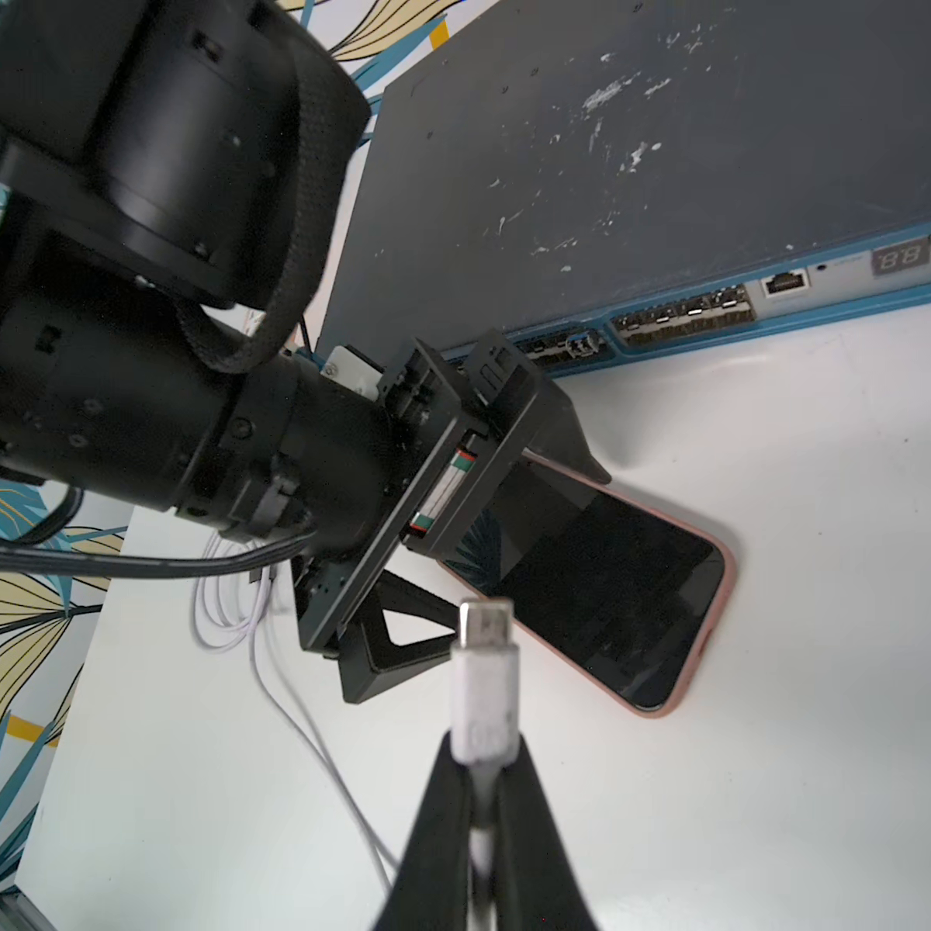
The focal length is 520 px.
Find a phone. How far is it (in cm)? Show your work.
Pixel: (614, 579)
Opposite edges: (549, 646), (652, 509)
Size in the image = sqrt((652 - 549)^2 + (646 - 509)^2) = 171 px
Actual size: about 7.7 cm
Distance = focal length * actual size / size in the image = 520 * 7.7 / 171 = 23.4 cm
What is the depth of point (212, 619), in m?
0.443
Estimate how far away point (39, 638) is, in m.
0.609
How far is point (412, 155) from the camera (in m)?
0.402
